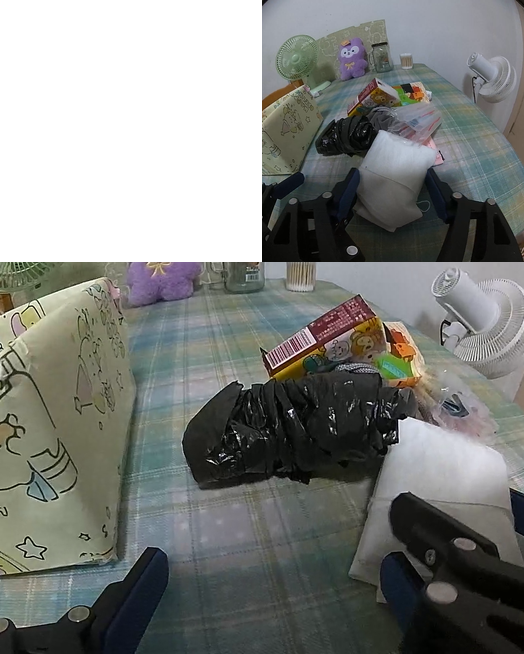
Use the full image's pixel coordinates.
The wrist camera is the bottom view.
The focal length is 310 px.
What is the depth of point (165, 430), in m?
0.19
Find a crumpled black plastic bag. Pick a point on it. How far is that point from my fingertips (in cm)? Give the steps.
Where the fingertips would meet: at (271, 549), depth ≈ 13.1 cm
Crumpled black plastic bag: at (294, 429), depth ≈ 13.8 cm
Forward = object depth − fingertip depth = 13.8 − 13.1 = 0.7 cm
Right of the fingertips ≈ 1.0 cm
Down from the fingertips ≈ -5.2 cm
Straight-line distance = √(forward² + right² + down²) = √(0.7² + 1.0² + (-5.2)²) = 5.3 cm
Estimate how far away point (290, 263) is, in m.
0.47
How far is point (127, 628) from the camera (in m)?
0.07
